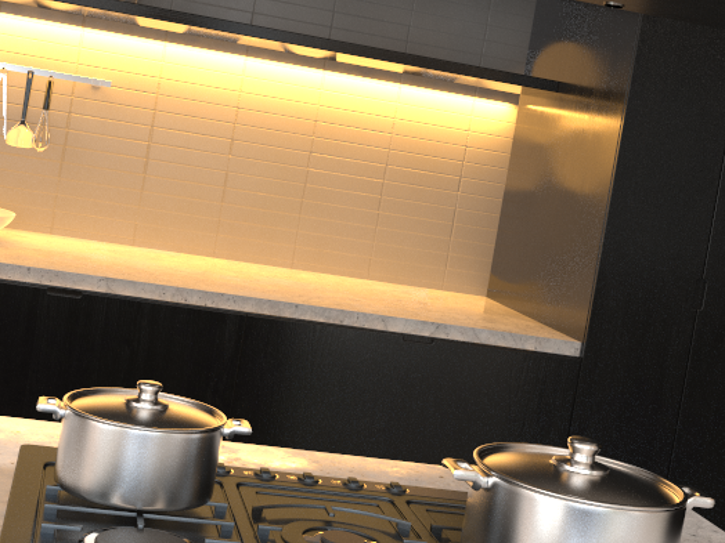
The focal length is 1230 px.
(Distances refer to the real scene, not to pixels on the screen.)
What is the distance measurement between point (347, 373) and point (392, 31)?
1.56 metres

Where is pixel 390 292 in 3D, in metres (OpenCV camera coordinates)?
(0.10, 0.07, 4.53)

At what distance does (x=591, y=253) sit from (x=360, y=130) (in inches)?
45.9

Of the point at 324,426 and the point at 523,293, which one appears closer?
the point at 324,426

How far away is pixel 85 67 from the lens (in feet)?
14.8

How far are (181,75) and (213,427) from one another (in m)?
3.23

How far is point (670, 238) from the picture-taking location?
3.98m

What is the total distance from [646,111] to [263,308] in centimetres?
137

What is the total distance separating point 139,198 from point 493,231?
1406 millimetres

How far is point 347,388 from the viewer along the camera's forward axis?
3817 millimetres

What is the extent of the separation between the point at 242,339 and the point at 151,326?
0.28m

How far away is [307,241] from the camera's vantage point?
15.6 feet

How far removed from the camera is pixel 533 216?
4554 millimetres

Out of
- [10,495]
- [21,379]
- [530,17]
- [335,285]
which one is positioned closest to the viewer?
[10,495]

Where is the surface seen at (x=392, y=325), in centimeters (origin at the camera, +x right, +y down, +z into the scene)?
(9, 17, 385)

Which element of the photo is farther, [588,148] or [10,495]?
[588,148]

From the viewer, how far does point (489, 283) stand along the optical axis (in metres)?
4.93

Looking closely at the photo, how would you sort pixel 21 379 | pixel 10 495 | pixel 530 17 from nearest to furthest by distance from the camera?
1. pixel 10 495
2. pixel 21 379
3. pixel 530 17

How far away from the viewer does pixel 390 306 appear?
4110mm

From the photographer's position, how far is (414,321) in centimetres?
386

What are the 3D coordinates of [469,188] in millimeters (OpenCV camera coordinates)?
(426, -331, 4876)

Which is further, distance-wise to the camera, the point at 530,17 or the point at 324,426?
the point at 530,17

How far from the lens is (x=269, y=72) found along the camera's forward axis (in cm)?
465
